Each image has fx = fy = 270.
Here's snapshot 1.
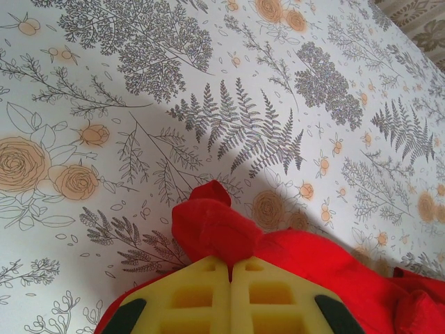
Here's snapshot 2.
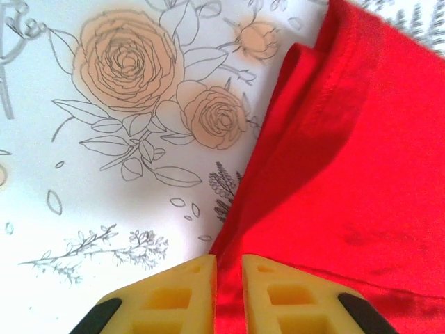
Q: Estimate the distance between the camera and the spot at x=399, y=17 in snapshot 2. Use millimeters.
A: 140mm.
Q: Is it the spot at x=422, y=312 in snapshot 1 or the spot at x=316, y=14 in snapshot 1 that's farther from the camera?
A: The spot at x=316, y=14 in snapshot 1.
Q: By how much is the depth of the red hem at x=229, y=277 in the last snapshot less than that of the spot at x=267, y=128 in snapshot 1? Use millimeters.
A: 176mm.
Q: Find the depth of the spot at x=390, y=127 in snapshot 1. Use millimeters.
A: 395mm.
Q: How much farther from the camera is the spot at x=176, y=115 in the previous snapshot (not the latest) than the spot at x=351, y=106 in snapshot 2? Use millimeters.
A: 127mm.
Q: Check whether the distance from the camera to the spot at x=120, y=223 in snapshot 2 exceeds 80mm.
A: Yes.
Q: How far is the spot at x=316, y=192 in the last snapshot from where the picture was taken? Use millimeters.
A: 124mm.
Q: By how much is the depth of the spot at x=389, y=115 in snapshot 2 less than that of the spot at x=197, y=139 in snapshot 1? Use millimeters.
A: 123mm.
